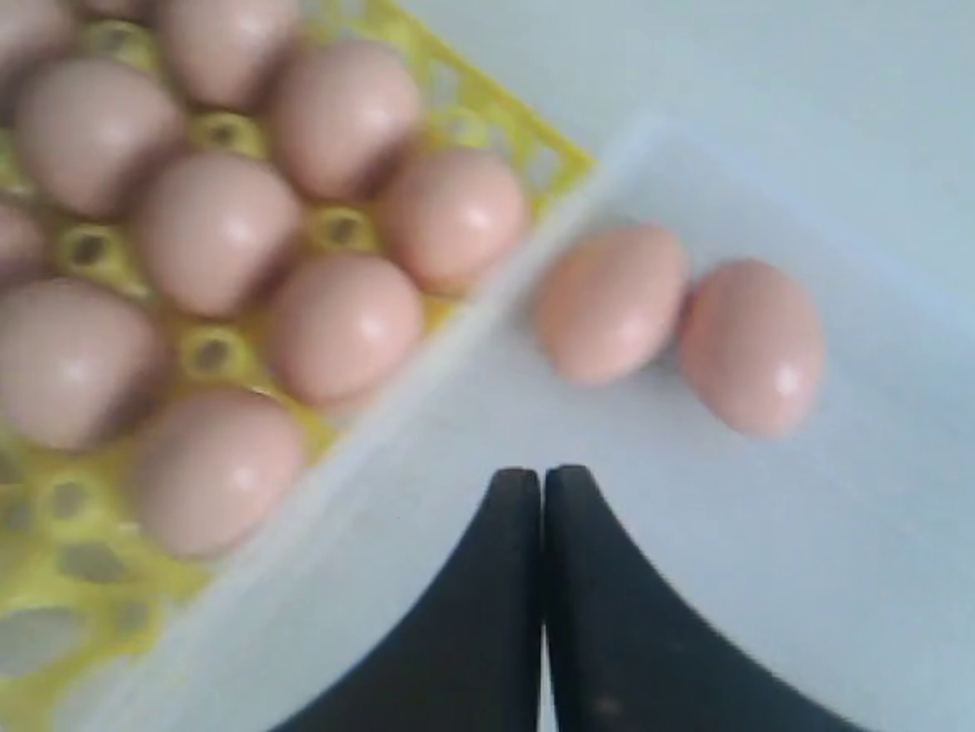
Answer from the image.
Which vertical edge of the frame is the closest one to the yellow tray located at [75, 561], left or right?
left
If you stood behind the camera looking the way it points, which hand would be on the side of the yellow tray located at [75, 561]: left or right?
left
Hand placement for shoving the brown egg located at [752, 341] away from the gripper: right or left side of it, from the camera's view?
left
